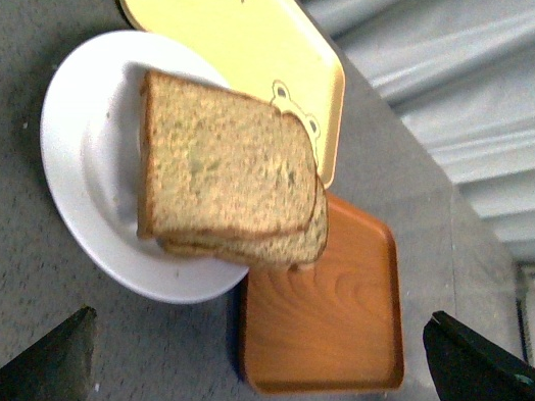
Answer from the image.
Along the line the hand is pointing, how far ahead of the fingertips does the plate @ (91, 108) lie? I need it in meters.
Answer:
Around 0.193 metres
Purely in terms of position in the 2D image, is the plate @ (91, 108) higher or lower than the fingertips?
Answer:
Higher
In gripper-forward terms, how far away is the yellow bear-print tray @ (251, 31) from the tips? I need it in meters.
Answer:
Around 0.416 metres
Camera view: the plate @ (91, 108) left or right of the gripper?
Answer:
Left
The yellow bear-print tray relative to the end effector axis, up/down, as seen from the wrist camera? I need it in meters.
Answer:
Up by 0.042 metres
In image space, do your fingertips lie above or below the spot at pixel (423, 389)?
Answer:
Above
